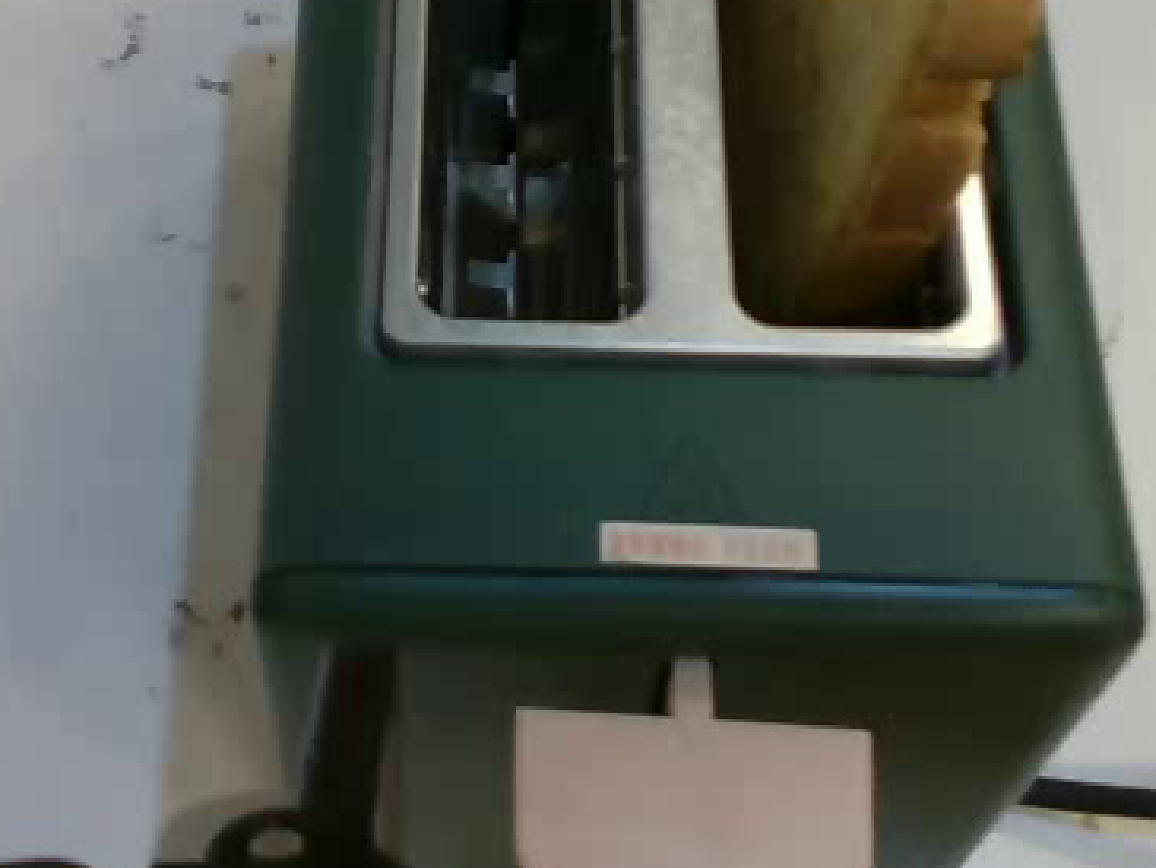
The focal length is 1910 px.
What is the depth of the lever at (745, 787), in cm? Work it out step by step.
Actual span ≈ 5.0 cm
Edges: (514, 787), (872, 787)
Span in pixels = 872 − 514 = 358 px
Depth = focal length × actual span / span in pixels = 1910 × 5.0 / 358 = 26.7 cm
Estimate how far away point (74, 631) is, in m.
0.443
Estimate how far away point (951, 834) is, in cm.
35.0
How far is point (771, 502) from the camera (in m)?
0.272
